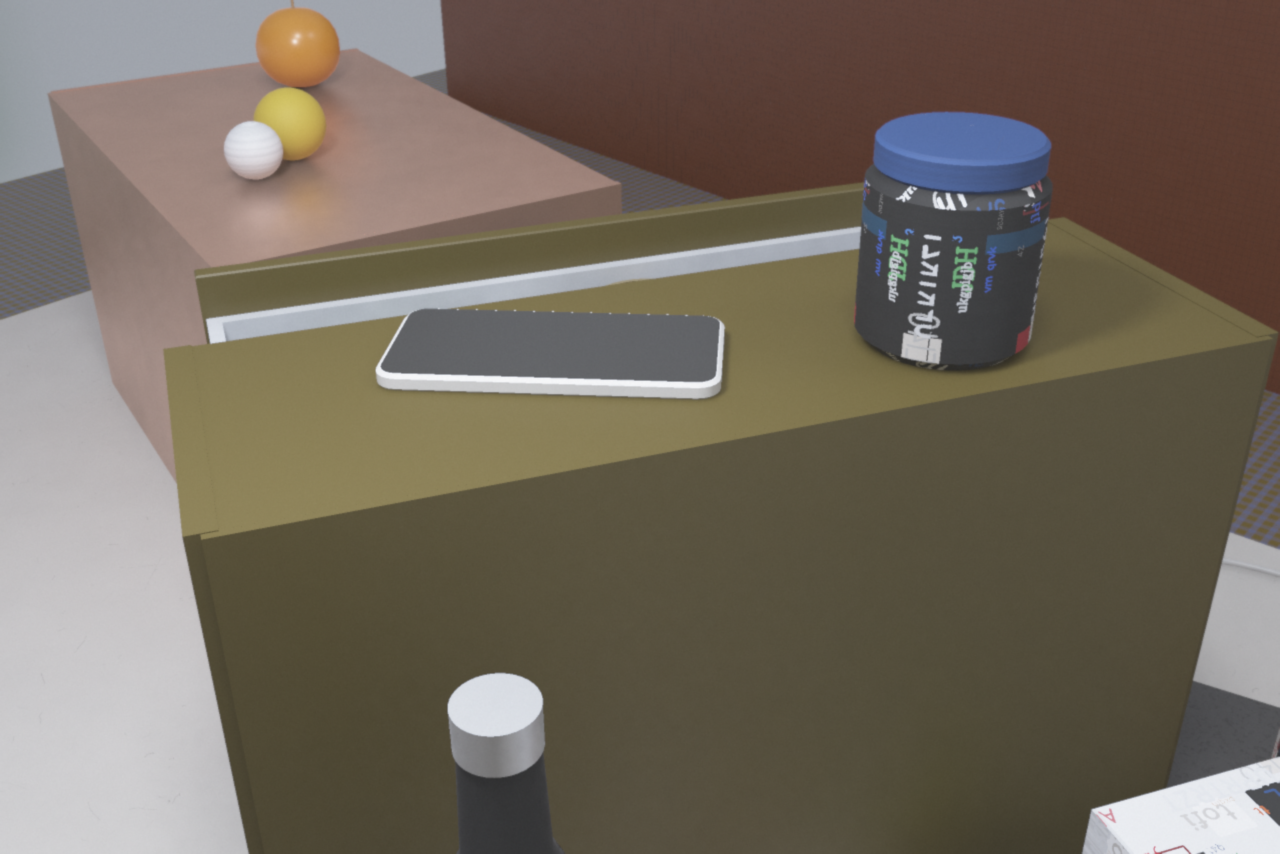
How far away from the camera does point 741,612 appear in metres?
0.582

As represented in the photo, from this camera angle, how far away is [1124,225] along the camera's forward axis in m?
3.430

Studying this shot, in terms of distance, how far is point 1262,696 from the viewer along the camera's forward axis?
2.869 ft

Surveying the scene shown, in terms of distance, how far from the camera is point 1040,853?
741 mm

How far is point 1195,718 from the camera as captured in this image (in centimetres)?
85.5

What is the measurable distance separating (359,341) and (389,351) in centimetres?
3.5

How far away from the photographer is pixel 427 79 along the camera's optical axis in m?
5.998

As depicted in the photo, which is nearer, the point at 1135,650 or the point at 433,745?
the point at 433,745

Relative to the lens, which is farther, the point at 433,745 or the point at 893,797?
the point at 893,797

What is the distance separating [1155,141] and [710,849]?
10.043 feet

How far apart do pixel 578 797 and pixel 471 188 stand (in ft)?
1.542

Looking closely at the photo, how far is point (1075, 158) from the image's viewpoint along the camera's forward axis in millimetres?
3476

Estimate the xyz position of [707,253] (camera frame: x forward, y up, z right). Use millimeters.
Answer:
(826, 108, 42)

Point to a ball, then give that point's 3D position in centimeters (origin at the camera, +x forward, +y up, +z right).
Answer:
(293, 121), at (94.6, 21.8, -24.7)

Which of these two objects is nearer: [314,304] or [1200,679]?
[314,304]

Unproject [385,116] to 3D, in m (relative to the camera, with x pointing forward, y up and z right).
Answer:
(1.079, 0.252, -0.207)

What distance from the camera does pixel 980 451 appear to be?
0.587 metres

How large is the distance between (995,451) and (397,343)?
272 millimetres
